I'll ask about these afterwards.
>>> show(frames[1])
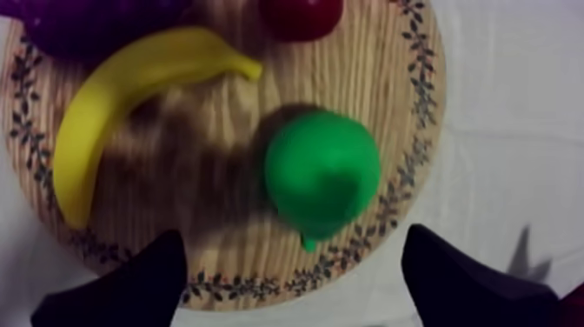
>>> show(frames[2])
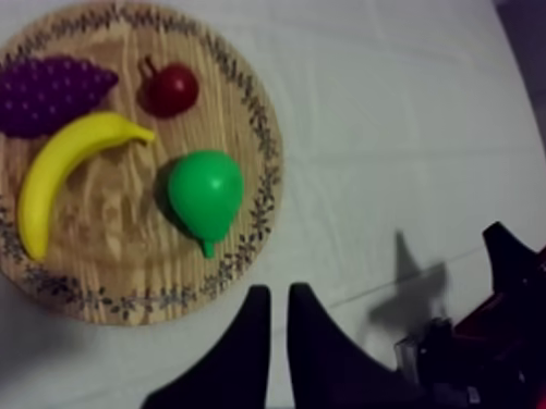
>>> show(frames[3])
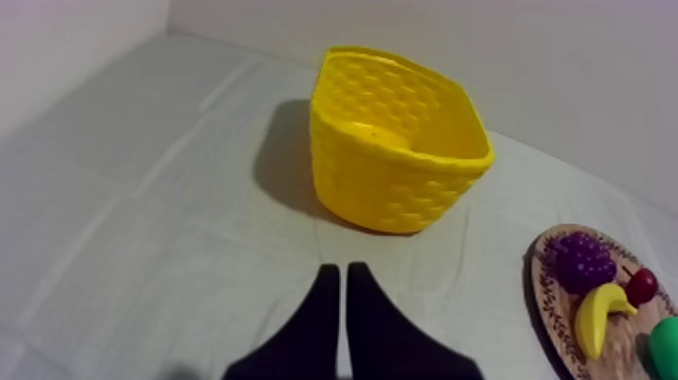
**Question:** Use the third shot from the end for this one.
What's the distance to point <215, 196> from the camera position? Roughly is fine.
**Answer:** 226 millimeters

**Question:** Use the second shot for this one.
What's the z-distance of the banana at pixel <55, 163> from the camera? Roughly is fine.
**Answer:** 307 millimeters

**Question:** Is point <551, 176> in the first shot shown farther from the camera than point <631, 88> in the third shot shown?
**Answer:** Nope

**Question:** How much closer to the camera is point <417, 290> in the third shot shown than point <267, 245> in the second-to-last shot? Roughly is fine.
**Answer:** 87 millimeters

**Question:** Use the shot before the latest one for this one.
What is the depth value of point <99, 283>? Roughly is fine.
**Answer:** 343 millimeters

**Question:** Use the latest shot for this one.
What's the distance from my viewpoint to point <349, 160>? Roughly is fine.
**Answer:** 340 millimeters

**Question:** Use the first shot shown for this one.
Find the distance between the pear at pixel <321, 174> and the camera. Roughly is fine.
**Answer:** 180 millimeters

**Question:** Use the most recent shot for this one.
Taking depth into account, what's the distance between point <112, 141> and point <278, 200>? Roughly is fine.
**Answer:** 217 millimeters

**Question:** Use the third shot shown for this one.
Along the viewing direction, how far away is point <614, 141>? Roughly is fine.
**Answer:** 645 millimeters

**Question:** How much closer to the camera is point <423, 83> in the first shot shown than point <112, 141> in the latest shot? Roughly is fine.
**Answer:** 167 millimeters

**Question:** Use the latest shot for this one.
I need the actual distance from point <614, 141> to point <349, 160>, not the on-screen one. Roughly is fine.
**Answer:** 636 millimeters

